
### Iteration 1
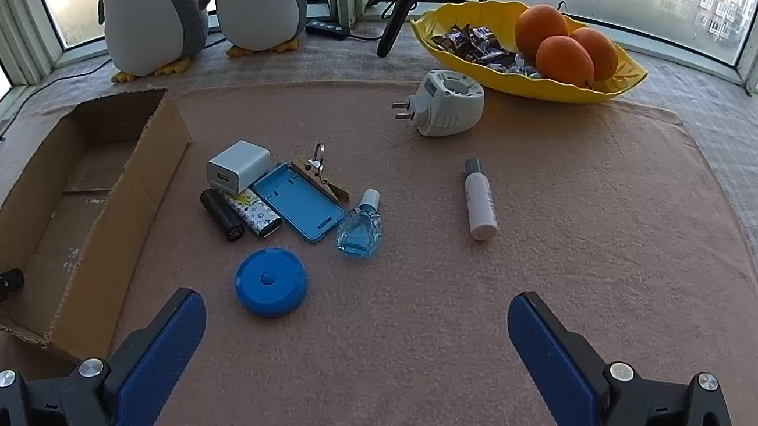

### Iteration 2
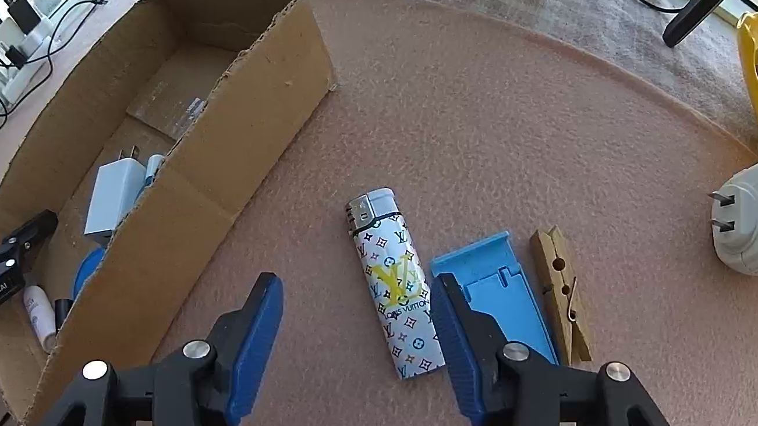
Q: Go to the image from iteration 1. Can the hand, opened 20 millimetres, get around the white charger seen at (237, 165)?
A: nope
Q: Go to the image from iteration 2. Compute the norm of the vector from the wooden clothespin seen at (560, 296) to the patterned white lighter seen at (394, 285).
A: Best guess: 67 millimetres.
